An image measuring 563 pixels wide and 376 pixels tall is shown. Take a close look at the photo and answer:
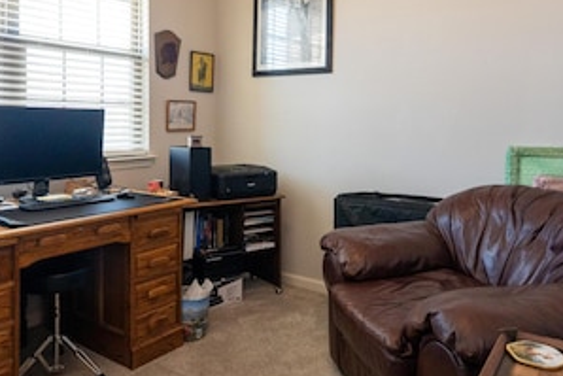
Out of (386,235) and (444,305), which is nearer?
(444,305)

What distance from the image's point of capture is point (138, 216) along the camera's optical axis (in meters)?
2.39

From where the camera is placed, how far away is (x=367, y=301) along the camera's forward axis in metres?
2.03

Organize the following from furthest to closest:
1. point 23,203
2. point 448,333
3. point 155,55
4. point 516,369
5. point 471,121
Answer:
point 155,55, point 471,121, point 23,203, point 448,333, point 516,369

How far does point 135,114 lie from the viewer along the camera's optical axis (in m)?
3.29

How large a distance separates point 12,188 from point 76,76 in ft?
2.62

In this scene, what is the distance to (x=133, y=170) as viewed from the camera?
324 cm

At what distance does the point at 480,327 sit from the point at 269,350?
145 centimetres

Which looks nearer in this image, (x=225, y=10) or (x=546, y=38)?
(x=546, y=38)

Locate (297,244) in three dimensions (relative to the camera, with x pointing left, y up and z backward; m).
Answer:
(-0.11, -0.39, -3.58)

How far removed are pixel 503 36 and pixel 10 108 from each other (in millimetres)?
2640

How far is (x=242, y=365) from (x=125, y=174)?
58.8 inches

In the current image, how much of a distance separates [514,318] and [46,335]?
7.90ft

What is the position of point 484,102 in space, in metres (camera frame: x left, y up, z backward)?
(-1.16, 0.51, -2.74)

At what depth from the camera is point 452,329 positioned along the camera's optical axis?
4.67 feet

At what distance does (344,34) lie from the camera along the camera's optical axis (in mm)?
3180

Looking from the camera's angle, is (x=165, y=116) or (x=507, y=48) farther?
(x=165, y=116)

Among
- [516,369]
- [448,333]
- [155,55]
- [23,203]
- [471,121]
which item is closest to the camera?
[516,369]

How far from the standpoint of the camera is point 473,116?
279cm

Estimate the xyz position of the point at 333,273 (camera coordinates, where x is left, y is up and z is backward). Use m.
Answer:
(-0.24, -0.39, -2.32)

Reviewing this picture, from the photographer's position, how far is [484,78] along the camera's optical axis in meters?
2.72

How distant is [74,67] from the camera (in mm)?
2867

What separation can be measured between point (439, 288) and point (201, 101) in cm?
235
